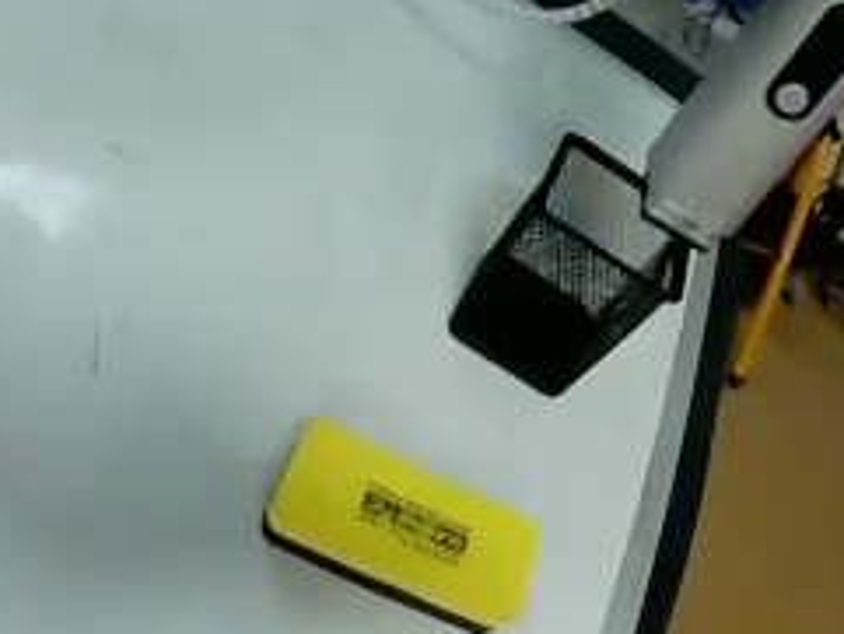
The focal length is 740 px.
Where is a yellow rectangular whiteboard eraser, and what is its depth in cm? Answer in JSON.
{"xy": [355, 509], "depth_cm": 27.9}
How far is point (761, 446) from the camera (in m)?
1.70
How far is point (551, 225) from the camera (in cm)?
30.8
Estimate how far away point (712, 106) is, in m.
0.27
